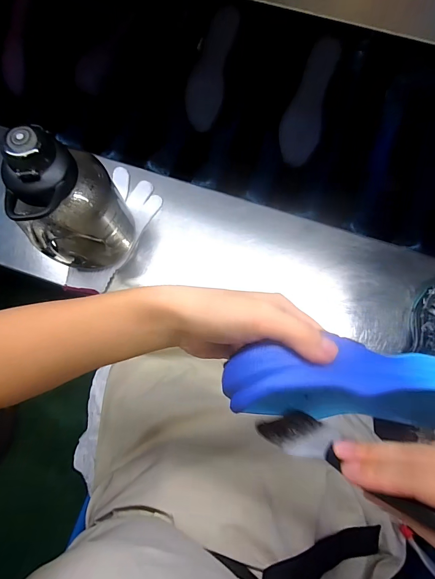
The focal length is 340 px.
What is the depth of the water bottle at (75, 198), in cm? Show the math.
Edge pixels: (50, 133), (50, 258)
Actual span ~ 16.4 cm
Apparent span = 258 - 133 = 125 px
Distance = focal length * actual span / apparent span = 340 * 16.4 / 125 = 44.6 cm
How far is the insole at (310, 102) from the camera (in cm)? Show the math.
Edge pixels: (323, 37), (291, 166)
Actual span ~ 23.7 cm
Apparent span = sqrt((323 - 291)**2 + (166 - 37)**2) = 133 px
Distance = focal length * actual span / apparent span = 340 * 23.7 / 133 = 60.6 cm
